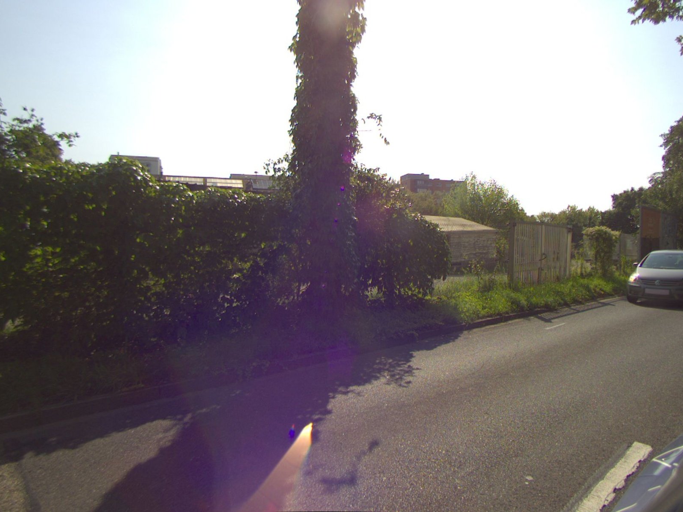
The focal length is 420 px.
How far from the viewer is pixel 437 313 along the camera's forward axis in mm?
8449

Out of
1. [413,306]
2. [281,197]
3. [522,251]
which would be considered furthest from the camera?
[522,251]

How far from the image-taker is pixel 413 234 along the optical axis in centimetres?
901

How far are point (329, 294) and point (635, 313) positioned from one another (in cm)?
816

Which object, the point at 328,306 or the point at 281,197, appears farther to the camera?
the point at 281,197

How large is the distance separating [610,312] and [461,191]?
92.6ft

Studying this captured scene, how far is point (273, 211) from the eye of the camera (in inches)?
272

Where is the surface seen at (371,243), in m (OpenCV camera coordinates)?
(0.54, -0.22, 7.75)

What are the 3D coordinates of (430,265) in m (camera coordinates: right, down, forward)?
(1.88, 0.20, 9.13)

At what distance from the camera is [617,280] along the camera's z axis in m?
15.9

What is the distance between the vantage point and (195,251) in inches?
228

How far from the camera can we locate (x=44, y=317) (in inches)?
176

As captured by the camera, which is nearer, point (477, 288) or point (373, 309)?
point (373, 309)

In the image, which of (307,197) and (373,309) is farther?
(373,309)

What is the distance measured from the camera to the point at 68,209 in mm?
4528

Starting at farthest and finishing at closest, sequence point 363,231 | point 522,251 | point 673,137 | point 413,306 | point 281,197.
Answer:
1. point 673,137
2. point 522,251
3. point 413,306
4. point 363,231
5. point 281,197

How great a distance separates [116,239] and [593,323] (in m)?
9.03

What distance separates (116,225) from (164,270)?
0.77 meters

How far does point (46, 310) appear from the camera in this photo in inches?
178

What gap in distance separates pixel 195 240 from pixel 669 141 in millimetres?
48618

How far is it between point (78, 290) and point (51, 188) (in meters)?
1.13

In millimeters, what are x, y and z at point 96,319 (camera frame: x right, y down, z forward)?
(-2903, 727, 4931)

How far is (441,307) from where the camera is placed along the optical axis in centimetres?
868
